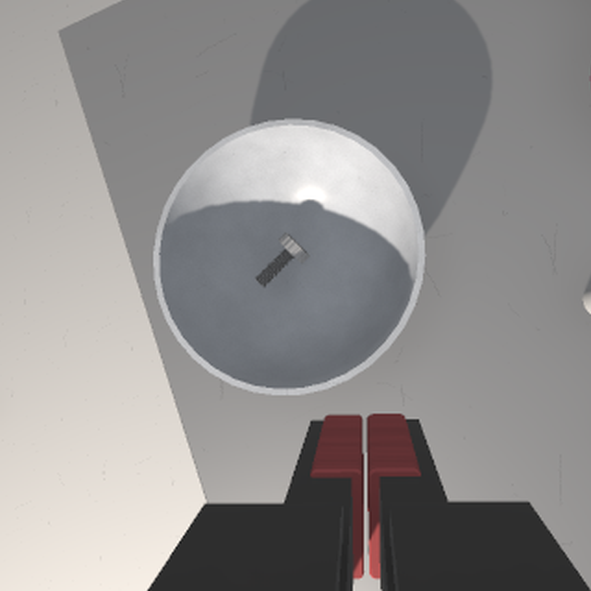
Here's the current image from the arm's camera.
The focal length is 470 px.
In the wrist camera view, aligning the jaws with the bolt located at <281, 259> takes a move of 5 cm to the left and 6 cm up.
The separation between the fingertips and the bowl located at <305, 298> measures 15 cm.
The bolt located at <281, 259> lies ahead of the gripper tips, along the gripper axis, by 14 cm.
To aim directly at the spot at <492, 253>, the end effector must shift, in its own camera frame, up.
The left/right displacement of the spot at <492, 253> relative to the tool tip is 7 cm to the right.
To bring the tool in line with the spot at <567, 545>, nudge it right.
Along the camera's viewing axis, the spot at <567, 545> is 25 cm out.
